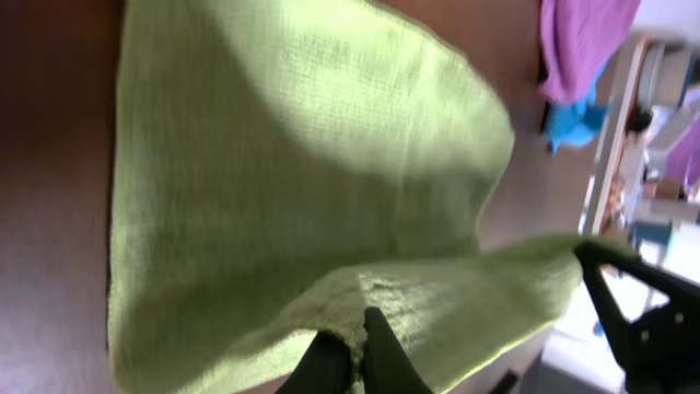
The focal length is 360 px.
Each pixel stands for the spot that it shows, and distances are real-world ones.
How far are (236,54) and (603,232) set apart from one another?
1.30 meters

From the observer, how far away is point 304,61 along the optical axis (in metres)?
0.16

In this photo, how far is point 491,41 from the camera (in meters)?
0.30

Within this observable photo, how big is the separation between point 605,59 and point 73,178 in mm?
623

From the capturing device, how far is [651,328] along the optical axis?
8.43 inches

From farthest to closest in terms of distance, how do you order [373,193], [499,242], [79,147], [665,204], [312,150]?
1. [665,204]
2. [499,242]
3. [373,193]
4. [312,150]
5. [79,147]

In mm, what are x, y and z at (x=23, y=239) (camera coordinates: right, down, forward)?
(-95, 12, 101)

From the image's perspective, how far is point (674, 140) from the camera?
1068 millimetres

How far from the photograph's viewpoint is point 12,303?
0.10m

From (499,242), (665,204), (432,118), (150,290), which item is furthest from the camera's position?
(665,204)

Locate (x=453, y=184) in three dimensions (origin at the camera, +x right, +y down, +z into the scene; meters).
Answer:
(0.081, -0.011, 0.286)

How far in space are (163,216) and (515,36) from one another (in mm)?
339

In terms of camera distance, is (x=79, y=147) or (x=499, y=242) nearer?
(x=79, y=147)

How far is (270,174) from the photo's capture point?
0.16 metres

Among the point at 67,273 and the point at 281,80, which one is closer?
the point at 67,273

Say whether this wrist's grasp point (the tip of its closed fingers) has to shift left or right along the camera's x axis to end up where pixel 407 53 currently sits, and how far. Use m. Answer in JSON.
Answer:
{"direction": "right", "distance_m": 0.033}

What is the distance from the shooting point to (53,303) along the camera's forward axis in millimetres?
110

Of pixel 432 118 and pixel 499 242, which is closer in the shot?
pixel 432 118

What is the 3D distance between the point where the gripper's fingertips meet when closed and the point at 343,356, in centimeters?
2.8

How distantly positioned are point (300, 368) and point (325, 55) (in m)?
0.14

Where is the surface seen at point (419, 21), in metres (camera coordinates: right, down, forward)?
(0.041, -0.108, 0.216)

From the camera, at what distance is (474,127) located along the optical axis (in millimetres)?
293

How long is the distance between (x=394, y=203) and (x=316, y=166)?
73 millimetres

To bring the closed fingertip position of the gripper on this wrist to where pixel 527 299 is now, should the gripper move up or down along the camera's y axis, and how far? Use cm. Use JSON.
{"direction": "down", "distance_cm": 2.6}

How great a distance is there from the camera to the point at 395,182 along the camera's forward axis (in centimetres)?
23.0

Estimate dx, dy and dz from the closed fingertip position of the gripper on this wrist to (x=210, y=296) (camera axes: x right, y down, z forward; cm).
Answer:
(-5.9, 0.8, 5.4)

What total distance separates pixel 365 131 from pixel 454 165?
4.35 inches
